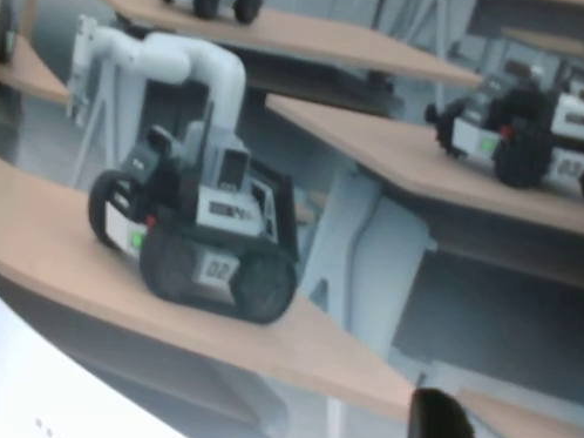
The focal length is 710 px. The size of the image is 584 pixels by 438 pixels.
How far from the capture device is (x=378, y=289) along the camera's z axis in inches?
5.70

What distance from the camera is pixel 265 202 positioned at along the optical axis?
158 millimetres

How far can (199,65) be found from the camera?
163 millimetres

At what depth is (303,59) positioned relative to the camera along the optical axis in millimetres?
151

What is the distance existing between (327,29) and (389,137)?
26 mm

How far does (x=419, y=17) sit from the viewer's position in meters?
0.137

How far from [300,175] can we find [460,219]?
0.118 ft

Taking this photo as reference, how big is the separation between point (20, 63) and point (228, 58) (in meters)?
0.070

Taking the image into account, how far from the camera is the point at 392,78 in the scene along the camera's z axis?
0.140 meters

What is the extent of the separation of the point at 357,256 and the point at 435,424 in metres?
0.052

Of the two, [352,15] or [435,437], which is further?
[352,15]

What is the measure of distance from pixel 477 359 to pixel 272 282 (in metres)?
0.047

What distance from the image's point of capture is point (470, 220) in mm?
134

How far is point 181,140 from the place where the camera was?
16.6cm

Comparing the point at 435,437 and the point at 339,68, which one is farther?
the point at 339,68

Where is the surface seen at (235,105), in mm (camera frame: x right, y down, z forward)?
(-13, -25, 160)

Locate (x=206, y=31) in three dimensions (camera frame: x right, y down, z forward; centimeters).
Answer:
(-1.9, -4.2, 16.3)

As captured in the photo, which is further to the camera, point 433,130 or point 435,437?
point 433,130

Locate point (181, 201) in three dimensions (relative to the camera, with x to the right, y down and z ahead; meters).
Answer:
(-0.026, -0.004, 0.166)

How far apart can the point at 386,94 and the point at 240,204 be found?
1.62 inches

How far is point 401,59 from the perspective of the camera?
0.456 feet
